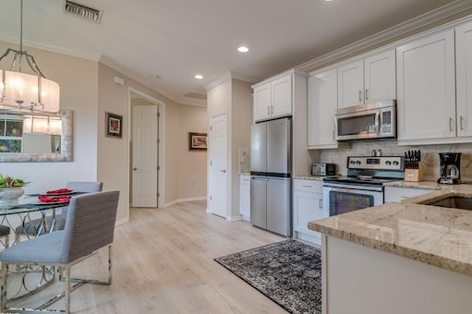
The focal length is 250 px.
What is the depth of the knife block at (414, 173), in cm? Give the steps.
Edge pixels: (415, 161), (415, 182)
Actual span ~ 21.9 cm
Span in pixels = 182 - 161 = 21 px
Distance = focal length * actual span / span in pixels = 250 * 21.9 / 21 = 260.7 cm
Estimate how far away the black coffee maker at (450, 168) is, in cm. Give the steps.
Edge pixels: (449, 152), (449, 184)
Actual span ~ 31.8 cm
Span in pixels = 184 - 152 = 32 px
Distance = focal length * actual span / span in pixels = 250 * 31.8 / 32 = 248.4 cm
